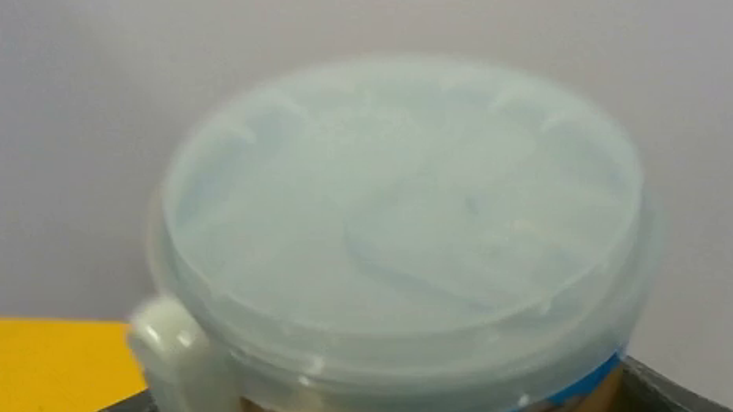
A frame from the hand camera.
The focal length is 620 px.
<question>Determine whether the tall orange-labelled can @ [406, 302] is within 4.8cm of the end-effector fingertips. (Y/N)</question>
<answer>N</answer>
